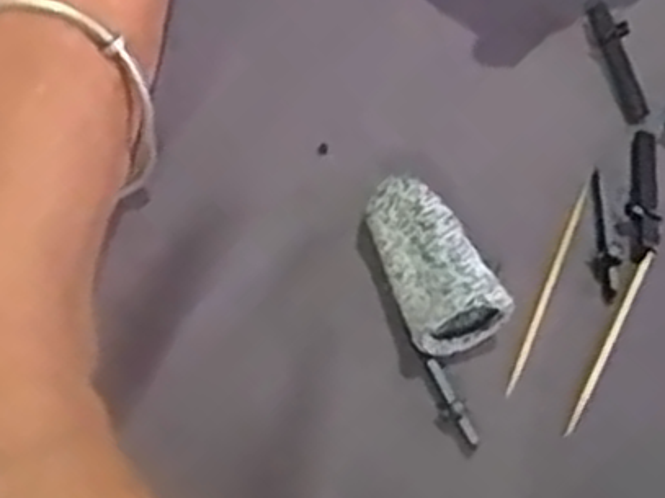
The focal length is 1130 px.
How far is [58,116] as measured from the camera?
10.21 inches

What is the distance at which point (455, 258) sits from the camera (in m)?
0.276

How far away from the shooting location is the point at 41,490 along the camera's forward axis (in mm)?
209

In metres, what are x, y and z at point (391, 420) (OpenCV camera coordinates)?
(0.015, 0.043, 0.279)

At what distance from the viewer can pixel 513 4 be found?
0.325 m

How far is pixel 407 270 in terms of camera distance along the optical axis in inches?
11.12

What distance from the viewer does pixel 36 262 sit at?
0.239 m

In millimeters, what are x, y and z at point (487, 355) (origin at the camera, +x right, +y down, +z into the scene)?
(40, 27, 288)

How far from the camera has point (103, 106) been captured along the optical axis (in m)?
0.270

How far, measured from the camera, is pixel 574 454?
0.904ft

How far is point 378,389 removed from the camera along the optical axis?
11.14 inches
